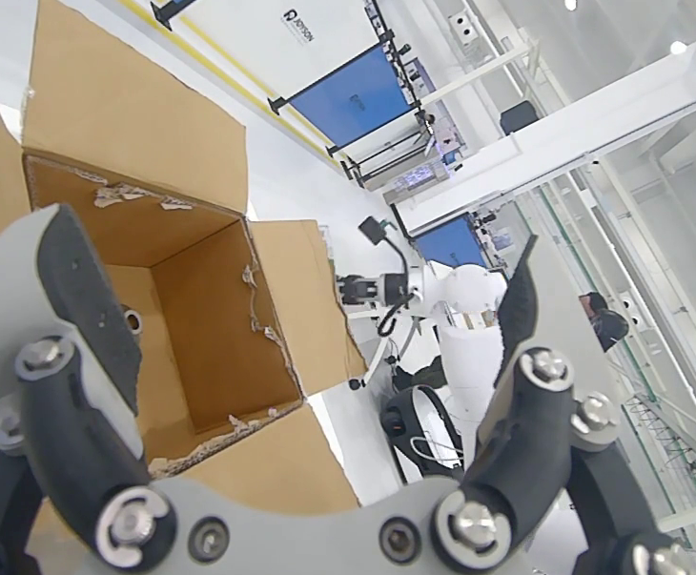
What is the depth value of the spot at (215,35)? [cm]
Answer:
258.1
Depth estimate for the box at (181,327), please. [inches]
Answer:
22.7
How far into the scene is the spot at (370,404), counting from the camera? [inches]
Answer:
116.4
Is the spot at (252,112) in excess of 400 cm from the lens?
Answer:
No.
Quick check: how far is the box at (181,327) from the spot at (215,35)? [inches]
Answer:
104.1
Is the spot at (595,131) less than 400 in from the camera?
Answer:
Yes.
